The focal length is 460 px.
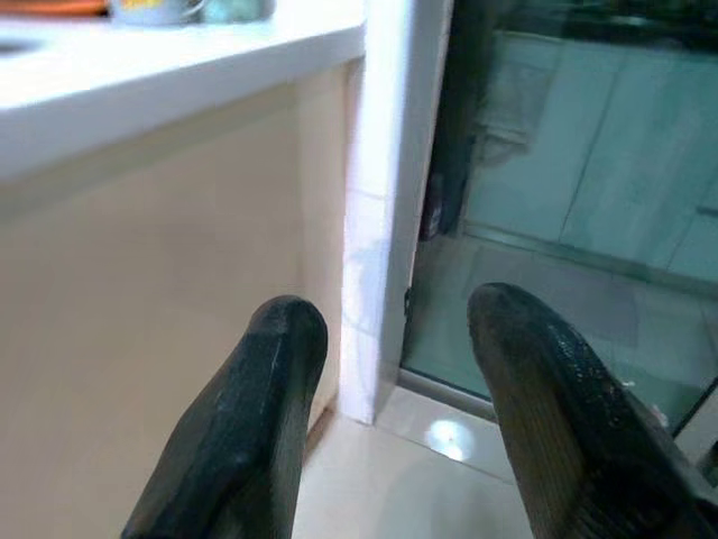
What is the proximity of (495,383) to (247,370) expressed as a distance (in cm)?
4.8

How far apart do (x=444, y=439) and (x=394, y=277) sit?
0.393 meters

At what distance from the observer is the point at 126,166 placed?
0.298 metres

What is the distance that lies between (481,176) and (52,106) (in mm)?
687

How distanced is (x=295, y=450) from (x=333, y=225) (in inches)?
23.26

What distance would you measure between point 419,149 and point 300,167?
0.733ft

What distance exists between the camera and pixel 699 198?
2.624ft

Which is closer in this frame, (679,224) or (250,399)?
(250,399)

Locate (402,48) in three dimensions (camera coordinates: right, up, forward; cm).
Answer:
(4.9, 27.3, 56.3)

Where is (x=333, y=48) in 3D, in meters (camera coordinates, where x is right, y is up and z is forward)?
(-0.031, 0.234, 0.483)

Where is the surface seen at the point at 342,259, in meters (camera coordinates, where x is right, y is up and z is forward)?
(-0.032, 0.015, 0.745)

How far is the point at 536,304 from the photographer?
0.280ft

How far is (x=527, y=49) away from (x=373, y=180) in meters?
0.345

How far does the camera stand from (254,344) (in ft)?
0.245

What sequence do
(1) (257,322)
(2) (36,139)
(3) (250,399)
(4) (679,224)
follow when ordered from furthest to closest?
(4) (679,224) > (2) (36,139) > (1) (257,322) > (3) (250,399)

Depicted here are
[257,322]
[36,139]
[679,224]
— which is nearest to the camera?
[257,322]

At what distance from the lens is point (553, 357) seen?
0.228ft

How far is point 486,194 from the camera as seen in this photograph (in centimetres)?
81.7

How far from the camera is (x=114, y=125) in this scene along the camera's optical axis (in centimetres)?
27.5

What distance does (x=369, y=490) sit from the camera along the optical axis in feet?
2.830

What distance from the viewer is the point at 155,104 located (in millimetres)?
295

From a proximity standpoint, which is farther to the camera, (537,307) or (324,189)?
(324,189)
